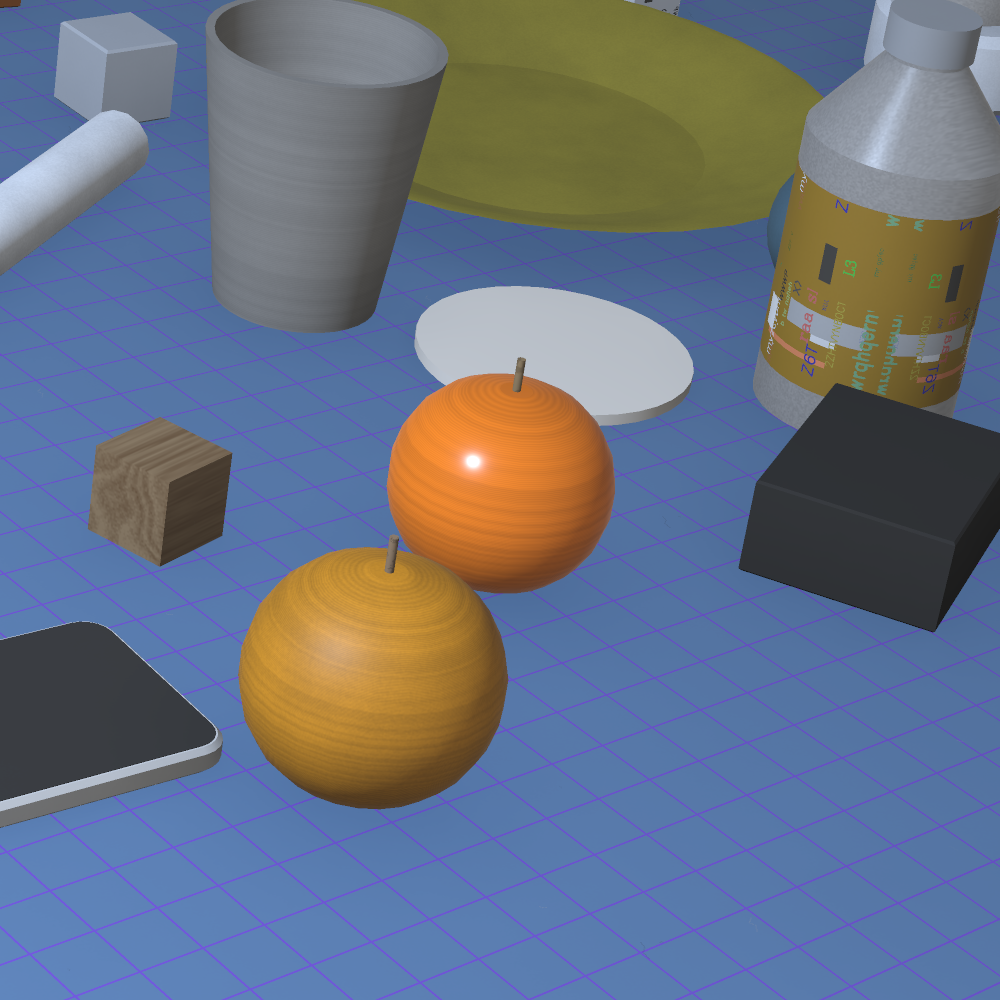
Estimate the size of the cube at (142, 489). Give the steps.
True size ≈ 4.0 cm
Endpoints: (92, 483), (226, 500)
Apparent size = √((226 − 92)² + (500 − 483)²) = 135 px
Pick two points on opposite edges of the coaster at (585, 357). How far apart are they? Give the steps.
True size ≈ 9.5 cm
Endpoints: (422, 315), (690, 385)
Apparent size = √((690 − 422)² + (385 − 315)²) = 277 px
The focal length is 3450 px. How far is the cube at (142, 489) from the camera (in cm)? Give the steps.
Distance from the camera = focal length × true size / apparent size = 3450 × 4.0 / 135 = 102.2 cm
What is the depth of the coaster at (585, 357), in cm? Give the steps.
Distance from the camera = focal length × true size / apparent size = 3450 × 9.5 / 277 = 118.3 cm
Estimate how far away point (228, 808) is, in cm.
90.3
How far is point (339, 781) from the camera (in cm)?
88.5
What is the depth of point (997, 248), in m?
1.305
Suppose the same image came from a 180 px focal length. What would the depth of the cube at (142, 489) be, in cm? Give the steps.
Distance from the camera = focal length × true size / apparent size = 180 × 4.0 / 135 = 5.3 cm
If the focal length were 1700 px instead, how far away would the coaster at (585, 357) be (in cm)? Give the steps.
Distance from the camera = focal length × true size / apparent size = 1700 × 9.5 / 277 = 58.3 cm
